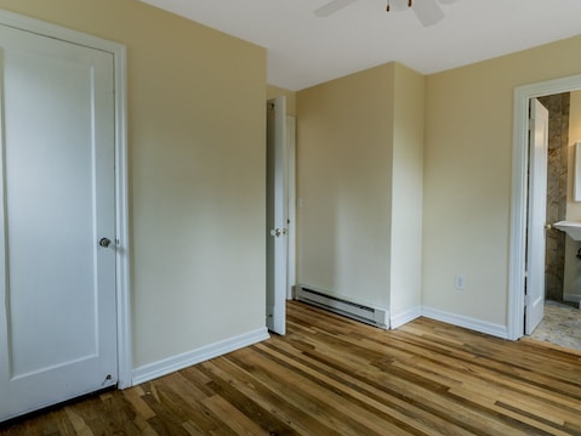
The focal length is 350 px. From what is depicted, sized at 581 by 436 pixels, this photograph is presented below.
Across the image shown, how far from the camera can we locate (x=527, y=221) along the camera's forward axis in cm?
296

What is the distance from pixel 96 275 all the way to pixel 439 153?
308 centimetres

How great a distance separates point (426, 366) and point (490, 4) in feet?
8.22

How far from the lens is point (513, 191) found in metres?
2.94

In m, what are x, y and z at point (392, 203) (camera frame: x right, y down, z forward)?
(0.95, -0.14, 3.22)

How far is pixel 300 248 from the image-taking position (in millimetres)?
4205

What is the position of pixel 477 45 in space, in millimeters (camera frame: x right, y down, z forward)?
(1527, -1405, 2744)

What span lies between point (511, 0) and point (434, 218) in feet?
6.44

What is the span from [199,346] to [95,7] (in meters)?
2.33

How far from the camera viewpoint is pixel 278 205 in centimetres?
315

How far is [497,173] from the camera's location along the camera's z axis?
119 inches

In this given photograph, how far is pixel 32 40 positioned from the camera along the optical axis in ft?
6.32

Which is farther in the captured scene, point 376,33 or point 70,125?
point 376,33

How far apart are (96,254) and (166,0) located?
166cm

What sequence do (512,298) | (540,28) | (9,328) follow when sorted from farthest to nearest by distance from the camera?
(512,298) > (540,28) > (9,328)

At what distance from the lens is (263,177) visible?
9.78 ft

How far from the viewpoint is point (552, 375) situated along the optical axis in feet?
7.96

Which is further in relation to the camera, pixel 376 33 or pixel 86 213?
pixel 376 33

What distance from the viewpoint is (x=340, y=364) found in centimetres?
265

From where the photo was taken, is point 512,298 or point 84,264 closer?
point 84,264

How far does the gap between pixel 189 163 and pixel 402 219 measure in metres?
2.00

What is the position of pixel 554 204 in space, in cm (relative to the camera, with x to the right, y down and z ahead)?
(317, -16, 406)

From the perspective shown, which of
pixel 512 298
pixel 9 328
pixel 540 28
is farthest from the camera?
pixel 512 298
